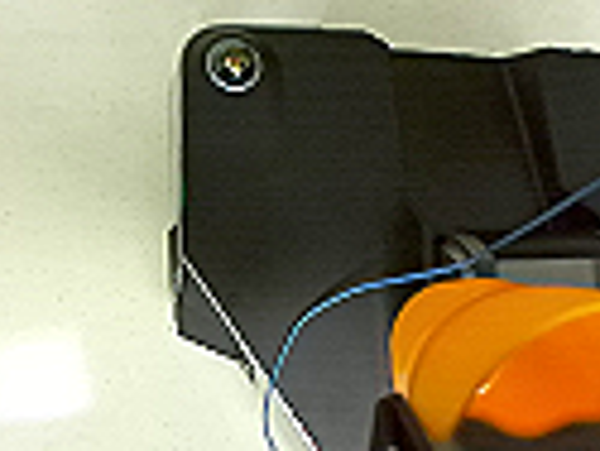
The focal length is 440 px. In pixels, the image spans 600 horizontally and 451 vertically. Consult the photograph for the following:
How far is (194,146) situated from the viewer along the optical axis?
1.418 feet

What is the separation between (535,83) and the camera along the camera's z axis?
510mm

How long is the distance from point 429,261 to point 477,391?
219 mm

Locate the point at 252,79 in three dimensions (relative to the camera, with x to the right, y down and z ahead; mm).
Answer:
(-48, -149, 446)

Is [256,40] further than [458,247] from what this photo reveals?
Yes

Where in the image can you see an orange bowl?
(554, 367)

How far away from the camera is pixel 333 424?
377 mm

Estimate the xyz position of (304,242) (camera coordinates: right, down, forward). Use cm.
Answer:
(0.5, 1.6, 41.7)

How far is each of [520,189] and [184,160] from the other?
38.8 centimetres

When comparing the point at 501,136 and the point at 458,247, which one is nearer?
the point at 458,247

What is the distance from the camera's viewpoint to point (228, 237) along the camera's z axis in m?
0.413

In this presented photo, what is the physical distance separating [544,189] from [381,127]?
218 mm

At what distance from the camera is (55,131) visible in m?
0.602

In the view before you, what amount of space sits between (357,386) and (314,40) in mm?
354

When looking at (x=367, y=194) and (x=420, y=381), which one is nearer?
(x=420, y=381)

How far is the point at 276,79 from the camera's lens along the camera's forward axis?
1.490 ft

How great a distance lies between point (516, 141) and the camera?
0.524 m

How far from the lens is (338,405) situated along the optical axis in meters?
0.381
